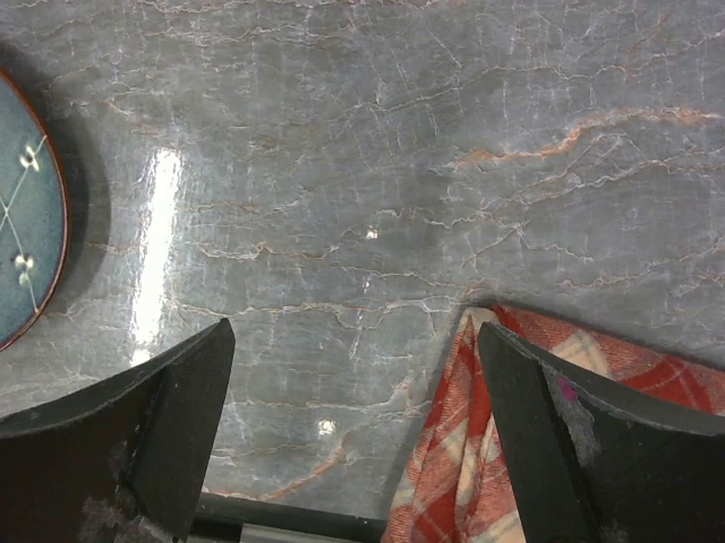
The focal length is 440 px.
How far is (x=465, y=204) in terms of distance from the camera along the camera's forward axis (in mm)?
289

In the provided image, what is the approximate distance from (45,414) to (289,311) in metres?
0.222

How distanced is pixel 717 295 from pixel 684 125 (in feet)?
0.404

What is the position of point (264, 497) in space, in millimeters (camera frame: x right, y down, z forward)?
(-71, 166, 325)

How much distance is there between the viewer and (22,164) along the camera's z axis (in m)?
0.255

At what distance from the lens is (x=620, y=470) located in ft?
0.227

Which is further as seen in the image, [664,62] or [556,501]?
[664,62]

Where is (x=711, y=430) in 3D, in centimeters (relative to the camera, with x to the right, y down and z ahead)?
(4.9, 2.2, 6.1)

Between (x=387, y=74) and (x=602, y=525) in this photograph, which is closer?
(x=602, y=525)

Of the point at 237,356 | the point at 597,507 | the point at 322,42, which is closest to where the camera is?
the point at 597,507

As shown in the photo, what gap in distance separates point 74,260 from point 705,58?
423 millimetres

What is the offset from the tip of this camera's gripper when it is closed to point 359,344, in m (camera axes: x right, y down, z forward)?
(0.001, 0.029, 0.155)

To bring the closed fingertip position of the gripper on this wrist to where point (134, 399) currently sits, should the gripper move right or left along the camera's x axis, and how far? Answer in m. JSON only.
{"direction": "left", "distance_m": 0.042}

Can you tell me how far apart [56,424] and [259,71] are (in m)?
0.247

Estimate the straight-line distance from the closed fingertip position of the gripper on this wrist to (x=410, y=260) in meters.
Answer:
0.152

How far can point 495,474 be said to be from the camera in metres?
0.293

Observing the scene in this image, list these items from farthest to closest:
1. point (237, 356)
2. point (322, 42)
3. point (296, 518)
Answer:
1. point (296, 518)
2. point (237, 356)
3. point (322, 42)

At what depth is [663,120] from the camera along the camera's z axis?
0.932 ft

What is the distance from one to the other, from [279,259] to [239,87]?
0.355 feet

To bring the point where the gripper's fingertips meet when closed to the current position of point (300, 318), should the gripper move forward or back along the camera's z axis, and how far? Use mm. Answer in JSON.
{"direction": "forward", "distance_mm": 150}

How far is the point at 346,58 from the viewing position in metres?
0.267

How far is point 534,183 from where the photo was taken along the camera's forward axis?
28.8 centimetres

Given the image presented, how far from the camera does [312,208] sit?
284 mm

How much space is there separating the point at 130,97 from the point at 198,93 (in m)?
0.041

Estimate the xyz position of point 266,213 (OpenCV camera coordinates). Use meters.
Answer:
(-0.060, -0.038, 0.283)

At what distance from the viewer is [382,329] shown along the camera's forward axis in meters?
0.303

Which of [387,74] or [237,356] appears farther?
[237,356]
